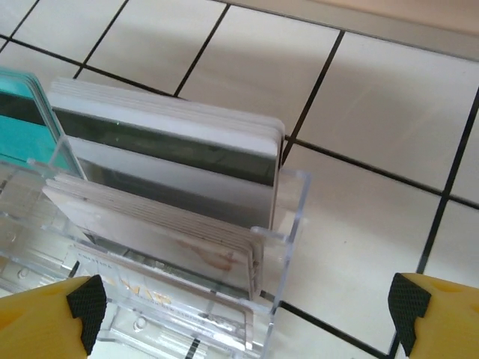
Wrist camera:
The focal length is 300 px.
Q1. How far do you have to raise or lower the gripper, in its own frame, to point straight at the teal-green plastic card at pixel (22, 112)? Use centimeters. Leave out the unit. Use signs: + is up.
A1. 4.4

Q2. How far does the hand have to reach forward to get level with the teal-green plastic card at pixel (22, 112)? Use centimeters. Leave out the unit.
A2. 5.3

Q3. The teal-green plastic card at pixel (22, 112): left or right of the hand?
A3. left

